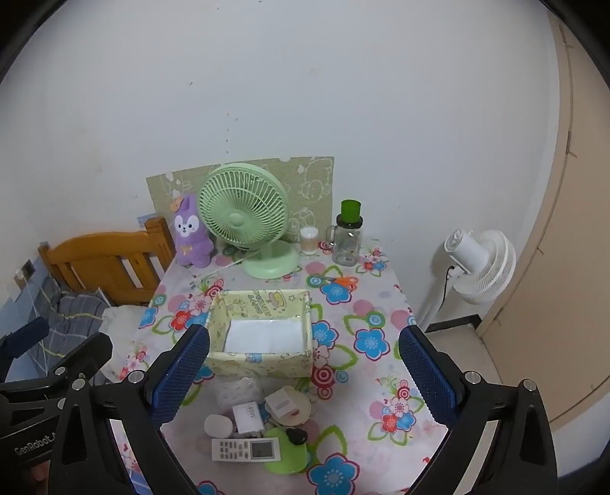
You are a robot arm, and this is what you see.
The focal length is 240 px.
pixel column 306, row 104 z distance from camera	52.2 centimeters
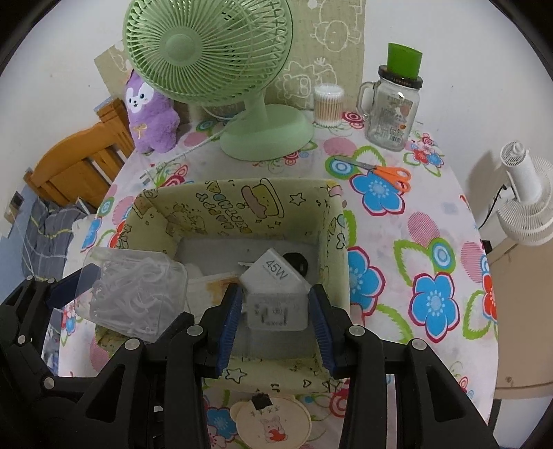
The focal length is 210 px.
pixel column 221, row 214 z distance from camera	20.3 centimeters
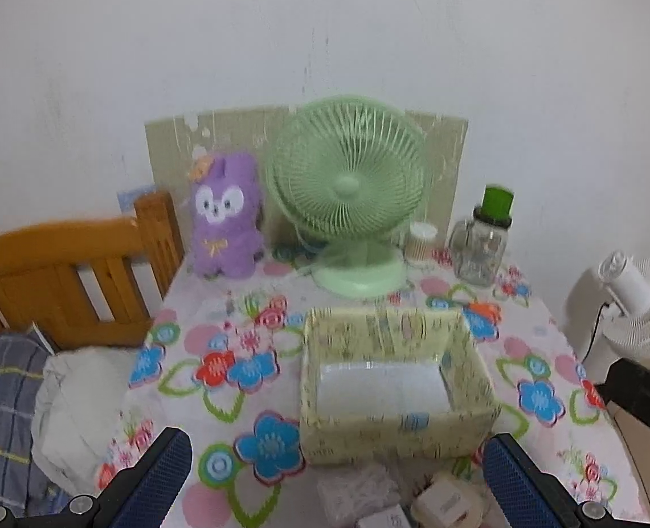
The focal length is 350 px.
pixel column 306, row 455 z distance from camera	31.7 centimeters
